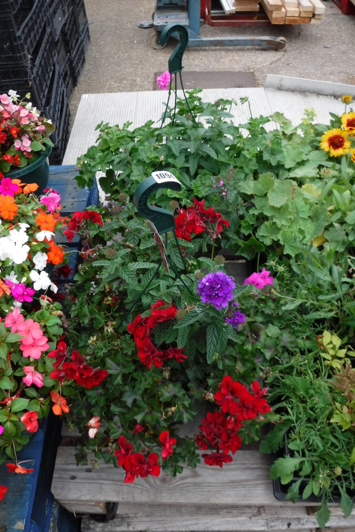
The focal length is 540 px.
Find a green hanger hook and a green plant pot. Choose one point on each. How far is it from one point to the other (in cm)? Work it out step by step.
Green hanger hook: pixel (179, 46), depth ~ 159.9 cm
Green plant pot: pixel (34, 172), depth ~ 178.0 cm
Gap in the image plane ~ 58.3 cm
Depth gap = 178.0 - 159.9 = 18.1 cm
Straight-line distance = sqrt(gap in the image plane**2 + depth gap**2) = sqrt(58.3**2 + 18.1**2) = 61.0 cm
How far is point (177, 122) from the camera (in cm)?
182.2
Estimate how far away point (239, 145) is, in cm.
181.9
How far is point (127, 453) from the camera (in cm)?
136.8
